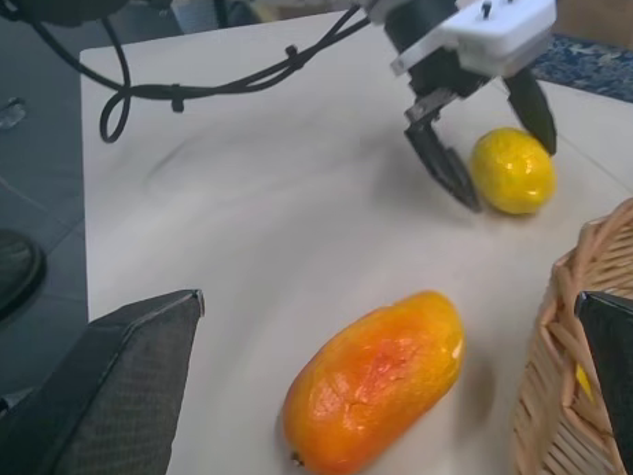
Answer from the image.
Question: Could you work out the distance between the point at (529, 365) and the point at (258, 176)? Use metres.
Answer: Around 0.286 m.

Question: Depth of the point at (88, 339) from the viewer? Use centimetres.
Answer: Around 7.2 cm.

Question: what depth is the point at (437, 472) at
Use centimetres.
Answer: Around 24.5 cm.

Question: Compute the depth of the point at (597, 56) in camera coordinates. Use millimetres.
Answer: Around 526 mm.

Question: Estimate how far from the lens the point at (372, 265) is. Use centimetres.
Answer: Around 35.2 cm.

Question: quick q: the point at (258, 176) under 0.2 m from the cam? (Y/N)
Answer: N.

